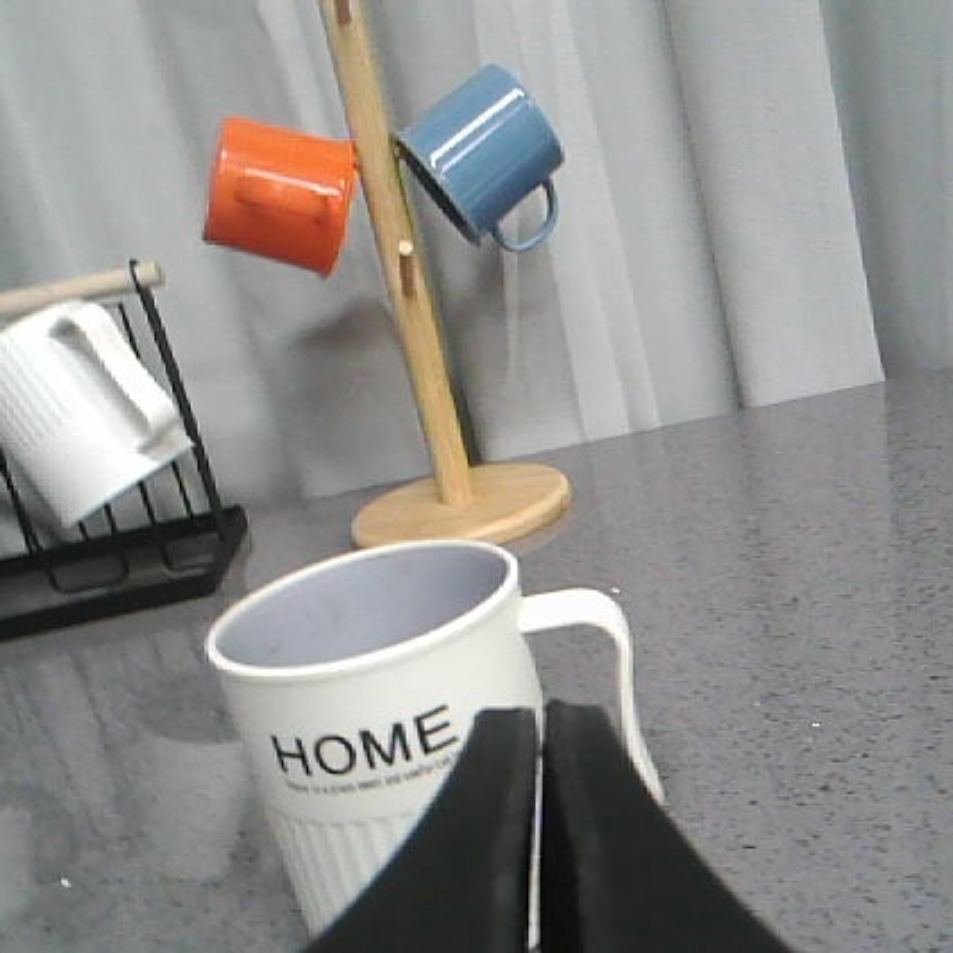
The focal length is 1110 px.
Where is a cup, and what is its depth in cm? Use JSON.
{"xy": [484, 146], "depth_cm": 57.4}
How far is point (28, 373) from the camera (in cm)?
56.6
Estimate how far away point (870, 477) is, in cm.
58.5
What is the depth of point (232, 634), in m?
0.30
